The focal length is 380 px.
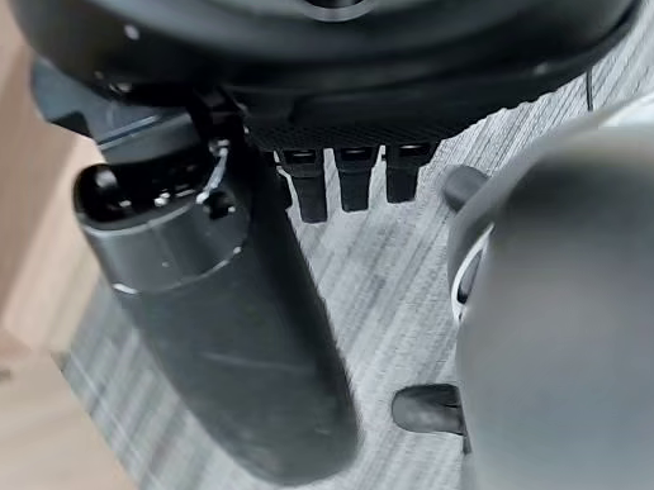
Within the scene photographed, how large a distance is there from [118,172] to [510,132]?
1.954 ft

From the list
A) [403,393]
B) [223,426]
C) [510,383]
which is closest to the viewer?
[223,426]

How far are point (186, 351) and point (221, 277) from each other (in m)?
0.02

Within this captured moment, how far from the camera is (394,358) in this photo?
57.0cm

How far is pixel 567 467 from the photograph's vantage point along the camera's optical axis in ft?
0.36

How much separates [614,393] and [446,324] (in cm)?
46.2

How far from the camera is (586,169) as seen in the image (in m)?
0.14

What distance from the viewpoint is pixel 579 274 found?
12.5cm

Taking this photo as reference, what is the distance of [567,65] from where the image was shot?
6.0cm

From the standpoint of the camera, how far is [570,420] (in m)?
0.11

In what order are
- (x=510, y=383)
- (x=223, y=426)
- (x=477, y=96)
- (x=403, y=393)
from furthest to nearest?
(x=403, y=393) → (x=510, y=383) → (x=223, y=426) → (x=477, y=96)

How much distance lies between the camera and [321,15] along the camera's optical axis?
4.8cm

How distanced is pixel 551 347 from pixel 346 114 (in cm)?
10.2

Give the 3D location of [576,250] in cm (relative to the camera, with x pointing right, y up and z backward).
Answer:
(8.2, -0.2, -13.0)

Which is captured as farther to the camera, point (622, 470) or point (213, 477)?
point (213, 477)

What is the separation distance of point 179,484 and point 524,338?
2.433ft

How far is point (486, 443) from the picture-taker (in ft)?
0.45

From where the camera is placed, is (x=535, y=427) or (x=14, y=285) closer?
(x=535, y=427)

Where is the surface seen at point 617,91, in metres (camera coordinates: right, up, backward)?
(0.382, 0.202, -0.512)

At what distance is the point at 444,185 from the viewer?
0.55 m

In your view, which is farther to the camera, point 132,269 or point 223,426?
point 223,426

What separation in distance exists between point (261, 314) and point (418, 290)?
502mm

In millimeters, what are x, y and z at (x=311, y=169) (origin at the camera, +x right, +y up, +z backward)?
(-4, 21, -102)
